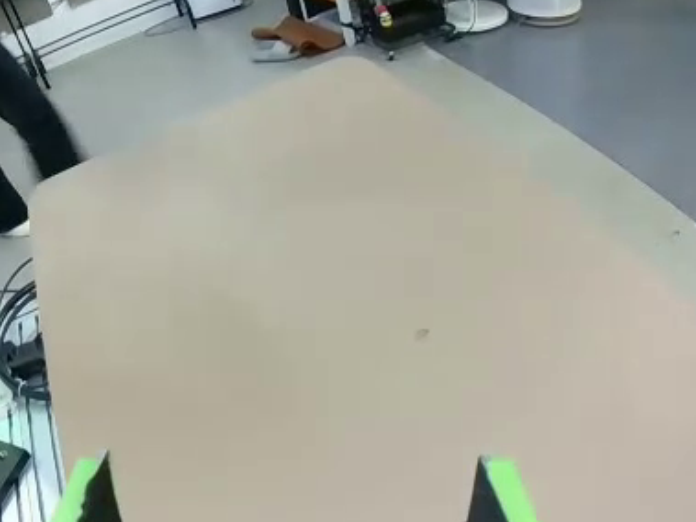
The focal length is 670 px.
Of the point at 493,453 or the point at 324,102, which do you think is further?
the point at 324,102

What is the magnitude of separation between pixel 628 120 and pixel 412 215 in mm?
1978

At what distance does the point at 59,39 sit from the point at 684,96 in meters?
3.524

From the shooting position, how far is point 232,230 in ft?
2.489

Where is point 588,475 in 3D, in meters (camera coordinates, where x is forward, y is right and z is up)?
(0.470, 0.191, -0.162)

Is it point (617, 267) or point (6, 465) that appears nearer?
point (617, 267)

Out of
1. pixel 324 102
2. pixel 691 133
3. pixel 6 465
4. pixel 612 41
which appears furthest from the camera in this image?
pixel 612 41

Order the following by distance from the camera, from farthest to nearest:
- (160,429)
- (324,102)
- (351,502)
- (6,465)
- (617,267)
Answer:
(324,102) > (6,465) > (617,267) > (160,429) > (351,502)

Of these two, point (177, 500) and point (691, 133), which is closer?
point (177, 500)

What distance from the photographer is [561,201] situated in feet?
2.319

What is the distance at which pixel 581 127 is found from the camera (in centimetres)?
235.1

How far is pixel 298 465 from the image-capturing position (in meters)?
0.515

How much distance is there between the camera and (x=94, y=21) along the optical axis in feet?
12.301

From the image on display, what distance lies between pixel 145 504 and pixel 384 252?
0.350 m

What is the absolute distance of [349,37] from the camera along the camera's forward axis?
320.5 cm

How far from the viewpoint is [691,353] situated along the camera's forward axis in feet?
1.745

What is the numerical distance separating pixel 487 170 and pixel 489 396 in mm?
318

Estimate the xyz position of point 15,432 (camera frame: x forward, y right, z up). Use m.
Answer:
(0.763, -0.433, -0.226)

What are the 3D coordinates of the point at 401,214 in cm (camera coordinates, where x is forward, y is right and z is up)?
(73.3, 6.0, 5.2)

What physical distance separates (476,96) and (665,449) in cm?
230.6

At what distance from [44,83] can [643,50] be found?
3348 millimetres

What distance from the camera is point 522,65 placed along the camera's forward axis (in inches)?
108.78

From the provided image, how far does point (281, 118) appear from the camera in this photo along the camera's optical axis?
94.2 cm
